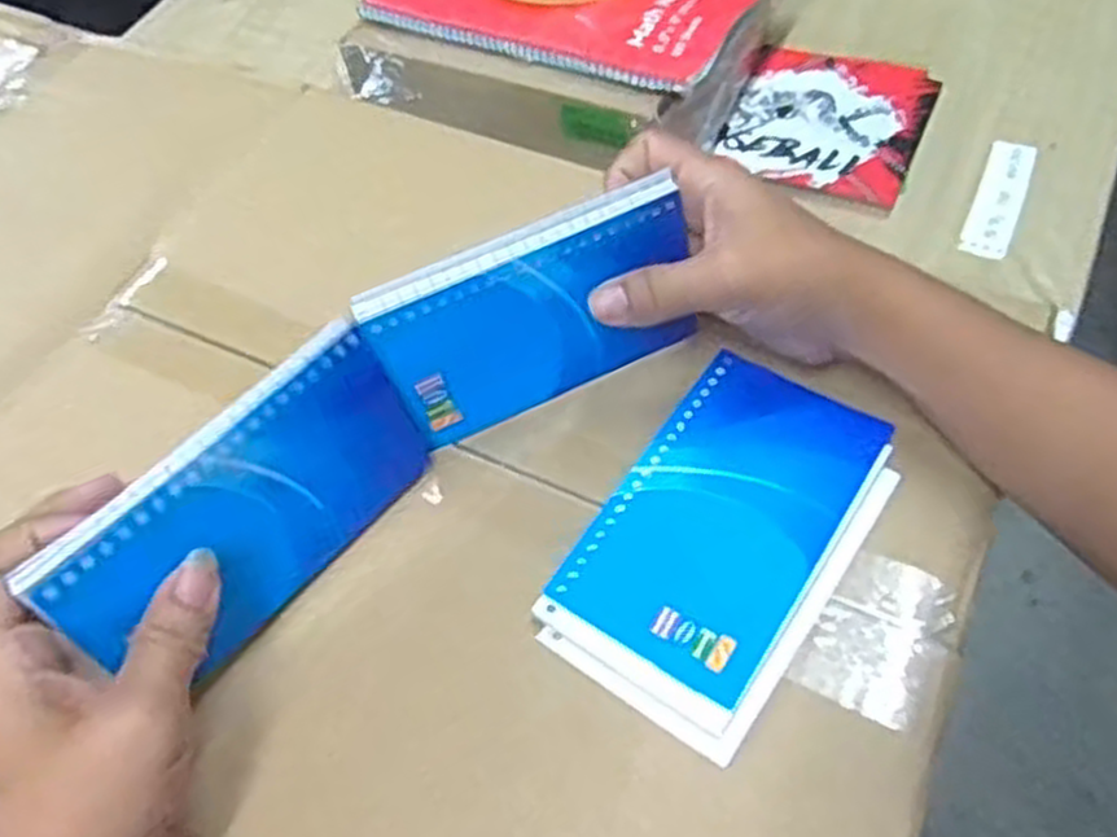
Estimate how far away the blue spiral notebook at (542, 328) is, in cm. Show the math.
Edges: (386, 375), (690, 246)
Physical size ≈ 13.2 cm
Size in pixels = √((690 − 386)² + (375 − 246)²) = 330 px
Focal length ≈ 1020 px
Distance = focal length × physical size / size in pixels = 1020 × 13.2 / 330 = 40.8 cm
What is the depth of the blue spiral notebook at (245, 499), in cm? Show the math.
Edges: (75, 648), (402, 398)
Physical size ≈ 14.7 cm
Size in pixels = √((402 − 75)² + (648 − 398)²) = 412 px
Distance = focal length × physical size / size in pixels = 1020 × 14.7 / 412 = 36.4 cm
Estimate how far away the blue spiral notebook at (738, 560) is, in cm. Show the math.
Edges: (811, 390), (621, 700)
Physical size ≈ 13.9 cm
Size in pixels = √((811 − 621)² + (700 − 390)²) = 364 px
Distance = focal length × physical size / size in pixels = 1020 × 13.9 / 364 = 39.0 cm
